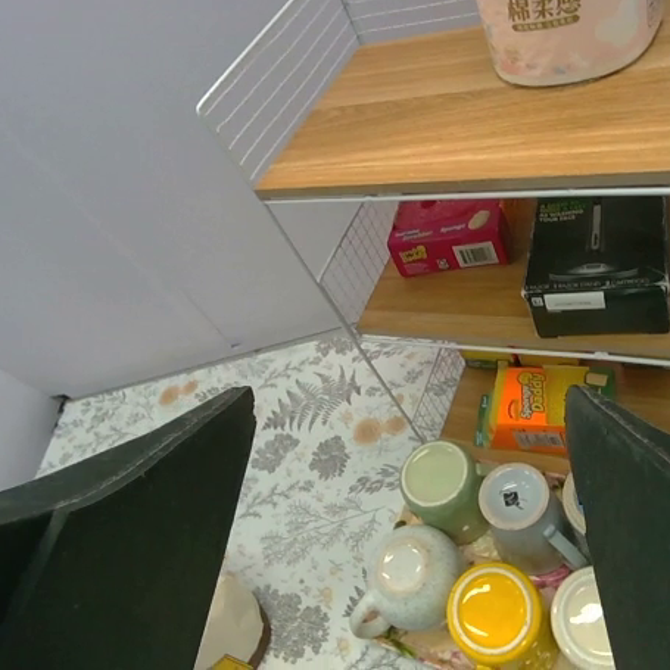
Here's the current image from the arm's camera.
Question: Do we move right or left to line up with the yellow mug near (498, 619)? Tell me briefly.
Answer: Hmm, right.

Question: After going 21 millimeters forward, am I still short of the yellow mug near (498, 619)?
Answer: yes

